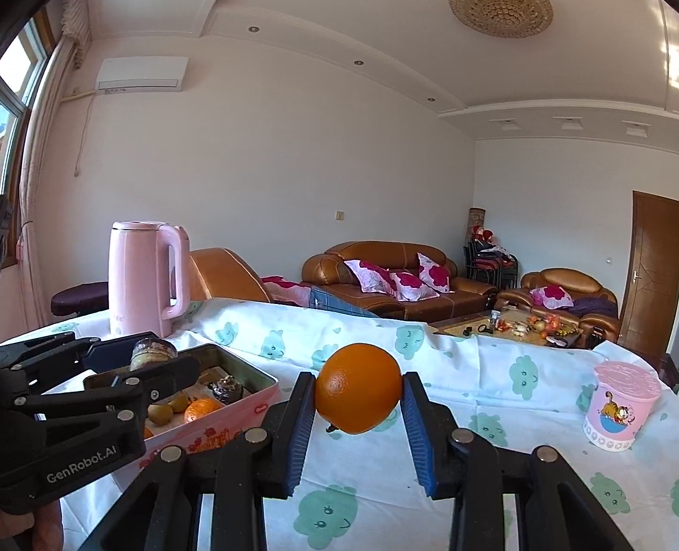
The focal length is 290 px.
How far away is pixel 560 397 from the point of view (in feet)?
0.921

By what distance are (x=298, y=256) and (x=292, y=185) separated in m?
0.668

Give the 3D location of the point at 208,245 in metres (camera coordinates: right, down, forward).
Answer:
(-1.066, -0.260, 2.193)

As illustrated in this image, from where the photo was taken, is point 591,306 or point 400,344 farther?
point 591,306

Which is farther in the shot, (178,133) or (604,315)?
(604,315)

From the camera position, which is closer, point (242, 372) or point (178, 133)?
point (242, 372)

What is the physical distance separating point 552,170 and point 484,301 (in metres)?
2.334

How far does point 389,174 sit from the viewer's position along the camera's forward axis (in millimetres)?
3178

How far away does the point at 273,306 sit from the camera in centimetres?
50.5

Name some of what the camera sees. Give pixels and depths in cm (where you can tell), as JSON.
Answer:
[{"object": "orange", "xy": [358, 388], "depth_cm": 10.0}, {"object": "tin", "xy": [263, 381]}]

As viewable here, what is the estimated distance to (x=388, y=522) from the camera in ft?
0.498

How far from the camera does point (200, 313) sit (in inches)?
20.04

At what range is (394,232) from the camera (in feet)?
10.882

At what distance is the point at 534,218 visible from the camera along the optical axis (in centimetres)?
339.9

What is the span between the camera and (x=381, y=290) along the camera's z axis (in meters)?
2.297

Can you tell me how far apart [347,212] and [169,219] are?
171.9cm

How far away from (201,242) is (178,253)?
1926 millimetres

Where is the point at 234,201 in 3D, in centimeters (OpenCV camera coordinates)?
(-87.7, -62.8, 227.1)
